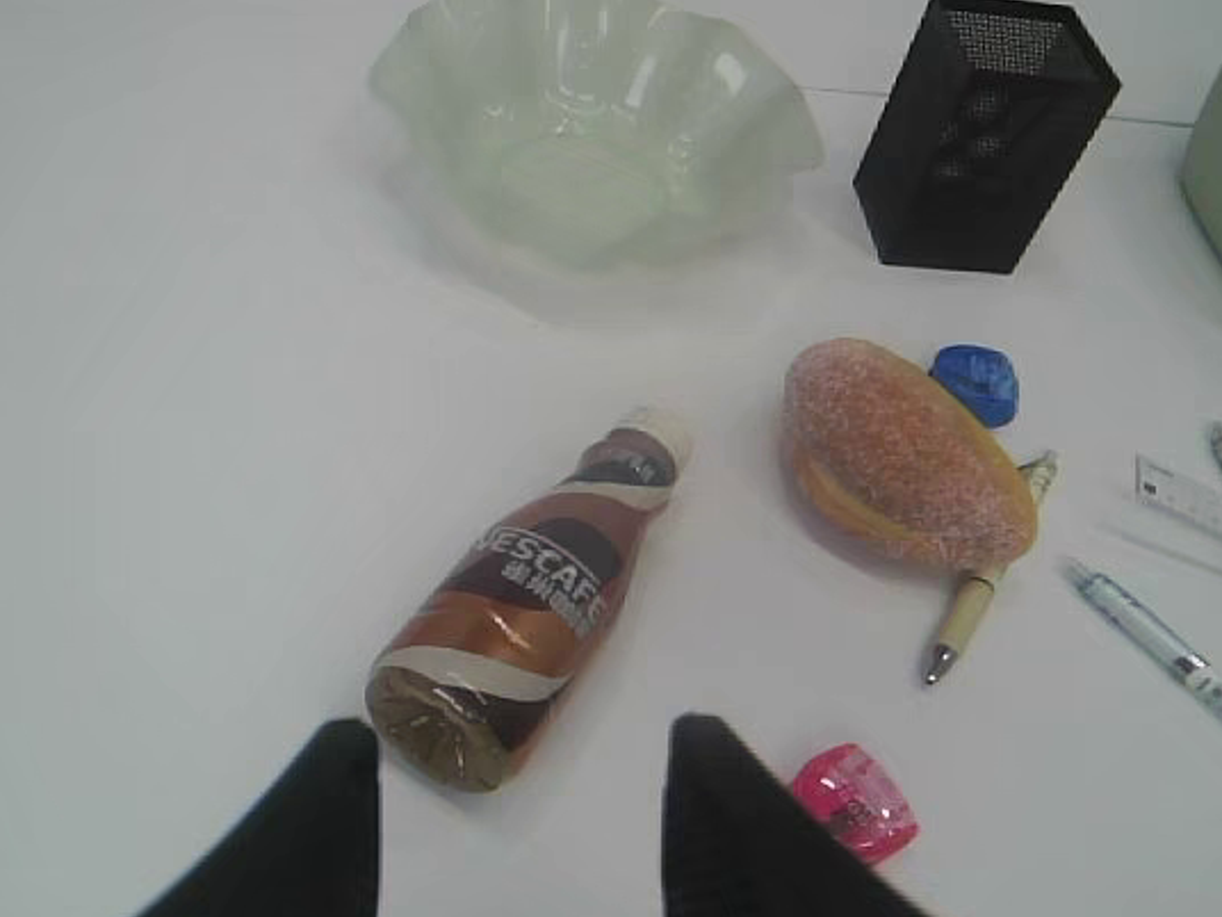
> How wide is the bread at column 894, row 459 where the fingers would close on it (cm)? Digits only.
6.4
